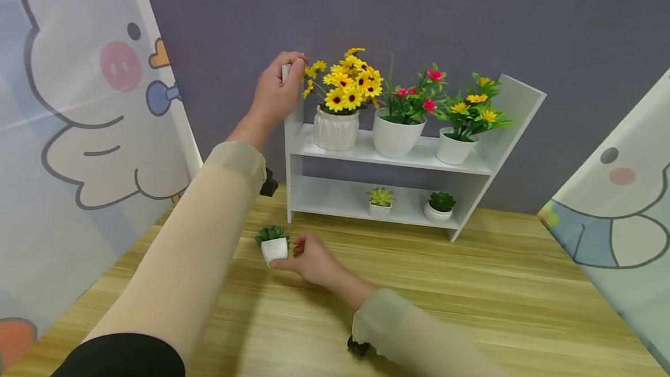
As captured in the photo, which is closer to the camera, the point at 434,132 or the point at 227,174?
the point at 227,174

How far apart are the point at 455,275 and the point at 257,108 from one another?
0.52 m

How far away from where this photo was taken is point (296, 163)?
71.3 centimetres

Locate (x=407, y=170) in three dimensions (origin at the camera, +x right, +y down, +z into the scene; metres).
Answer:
(0.197, -0.054, 0.705)

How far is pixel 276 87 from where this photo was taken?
1.324 ft

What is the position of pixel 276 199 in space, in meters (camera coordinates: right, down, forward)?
(-0.162, 0.034, 0.716)

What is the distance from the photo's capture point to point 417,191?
70.9 centimetres

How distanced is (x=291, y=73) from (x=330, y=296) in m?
0.44

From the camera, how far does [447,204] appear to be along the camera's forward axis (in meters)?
0.59

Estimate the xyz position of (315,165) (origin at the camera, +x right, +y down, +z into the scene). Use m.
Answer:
(-0.054, -0.070, 0.705)

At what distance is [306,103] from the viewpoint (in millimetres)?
610

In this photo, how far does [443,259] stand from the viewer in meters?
0.59

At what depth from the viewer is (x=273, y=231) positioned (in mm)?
542

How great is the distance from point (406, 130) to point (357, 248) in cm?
30.4

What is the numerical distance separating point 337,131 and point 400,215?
277 mm

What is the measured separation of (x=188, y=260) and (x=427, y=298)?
42.1cm

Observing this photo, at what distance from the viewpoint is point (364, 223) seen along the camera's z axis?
0.65 meters

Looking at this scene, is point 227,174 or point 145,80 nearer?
point 227,174

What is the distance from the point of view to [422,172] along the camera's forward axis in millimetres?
707

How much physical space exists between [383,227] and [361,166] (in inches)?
7.25
